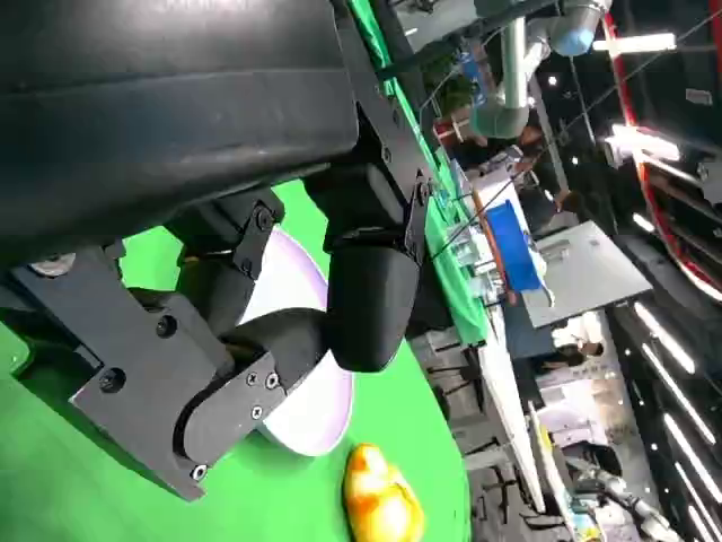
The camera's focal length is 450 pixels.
How far away from the viewer does the plate sit?
The depth is 0.40 m.
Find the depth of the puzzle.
This photo doesn't show any puzzle.
